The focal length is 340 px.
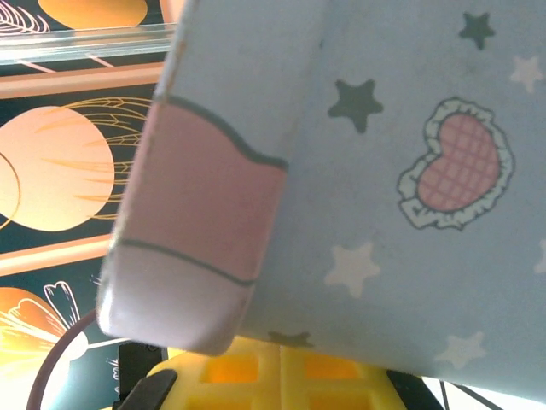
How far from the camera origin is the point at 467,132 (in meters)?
0.050

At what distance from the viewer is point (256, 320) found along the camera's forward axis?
2.17 inches

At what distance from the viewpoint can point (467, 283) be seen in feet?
0.178

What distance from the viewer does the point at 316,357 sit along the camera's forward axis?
0.214 ft

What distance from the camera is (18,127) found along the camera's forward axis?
0.678 m

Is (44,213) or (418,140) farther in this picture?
(44,213)

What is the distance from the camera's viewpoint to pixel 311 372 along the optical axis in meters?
0.065

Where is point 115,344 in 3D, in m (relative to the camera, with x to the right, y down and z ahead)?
(-0.328, 0.283, 0.697)

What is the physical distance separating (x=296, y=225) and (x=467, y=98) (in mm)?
32

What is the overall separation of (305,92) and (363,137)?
0.011 meters

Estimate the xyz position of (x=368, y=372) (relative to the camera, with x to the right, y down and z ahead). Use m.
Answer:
(0.018, 0.030, 0.062)

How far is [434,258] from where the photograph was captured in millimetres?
53

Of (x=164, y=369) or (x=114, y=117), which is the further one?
(x=114, y=117)

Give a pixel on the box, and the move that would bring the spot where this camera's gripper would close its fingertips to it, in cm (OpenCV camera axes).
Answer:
(401,171), offset (1.7, -4.0, -4.3)

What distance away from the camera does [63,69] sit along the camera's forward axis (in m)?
0.697

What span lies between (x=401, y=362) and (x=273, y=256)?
30 mm

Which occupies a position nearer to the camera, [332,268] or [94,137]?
[332,268]

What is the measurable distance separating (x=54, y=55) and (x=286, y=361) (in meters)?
0.836
